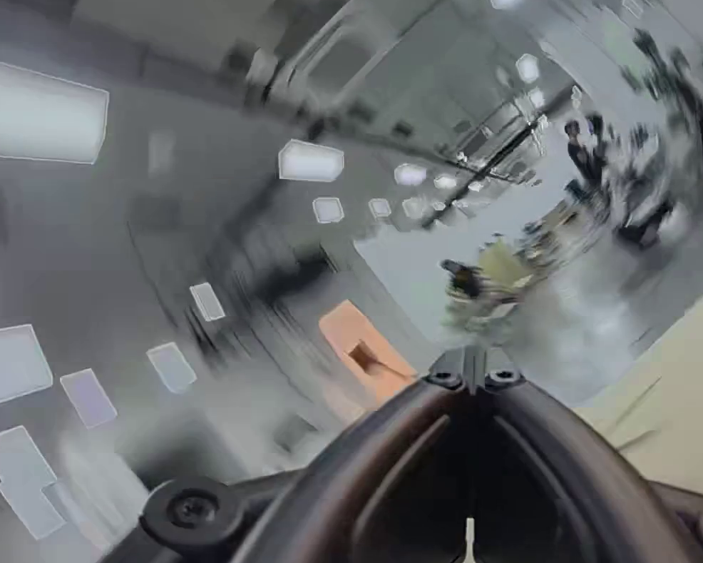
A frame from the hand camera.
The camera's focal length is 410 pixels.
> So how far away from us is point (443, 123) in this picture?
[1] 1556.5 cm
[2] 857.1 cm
[2] 857.1 cm
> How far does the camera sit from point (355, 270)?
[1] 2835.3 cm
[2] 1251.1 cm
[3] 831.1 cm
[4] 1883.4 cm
[3] 831.1 cm
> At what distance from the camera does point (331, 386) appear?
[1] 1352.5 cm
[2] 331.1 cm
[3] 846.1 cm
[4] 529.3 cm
[3] 846.1 cm
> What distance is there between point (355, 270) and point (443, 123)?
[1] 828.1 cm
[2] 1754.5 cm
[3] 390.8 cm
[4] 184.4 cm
[3] 390.8 cm
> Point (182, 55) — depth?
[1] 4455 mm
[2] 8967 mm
[1] 4455 mm
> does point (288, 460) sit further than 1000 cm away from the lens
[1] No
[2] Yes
[1] No
